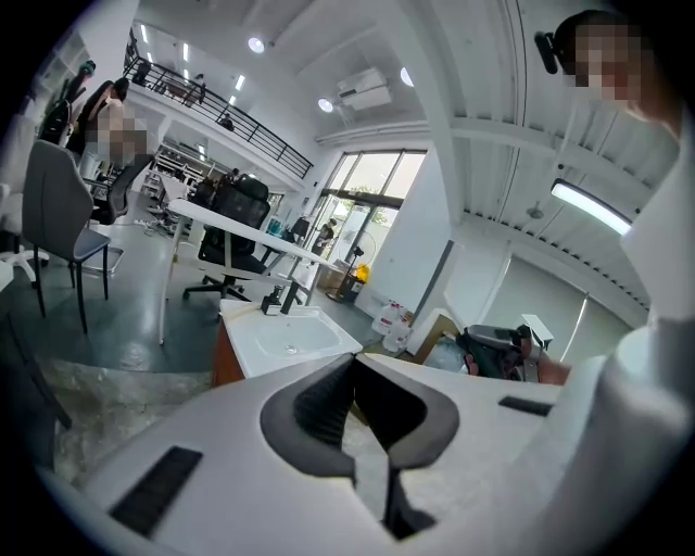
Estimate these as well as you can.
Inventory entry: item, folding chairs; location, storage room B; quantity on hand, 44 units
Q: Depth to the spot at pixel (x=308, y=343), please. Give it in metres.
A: 0.76 m
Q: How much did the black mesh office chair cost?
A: The photo can't show what the chair cost.
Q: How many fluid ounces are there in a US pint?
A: 16 fluid ounces
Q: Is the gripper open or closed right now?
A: The gripper looks closed at its tips, which meet each other.
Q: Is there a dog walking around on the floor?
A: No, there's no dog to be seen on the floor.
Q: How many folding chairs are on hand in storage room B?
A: 44 units
